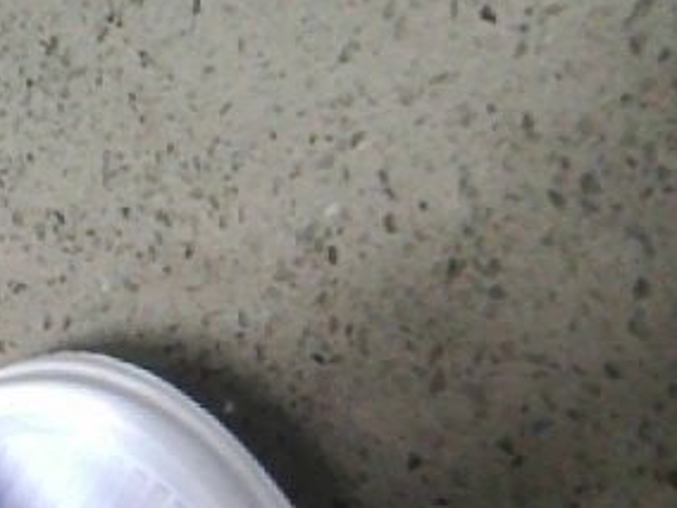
From the camera's point of view, is the spot at pixel (589, 65) or the spot at pixel (206, 56) farther away?
spot at pixel (206, 56)

What's the depth of the spot at pixel (330, 416) in this frame? [metres]
0.179

Say whether the spot at pixel (306, 318) sits closer to the lens than the spot at pixel (29, 311) does.
Yes.

Where along the depth axis is the spot at pixel (184, 189), counting from the camera? [metres]
0.199

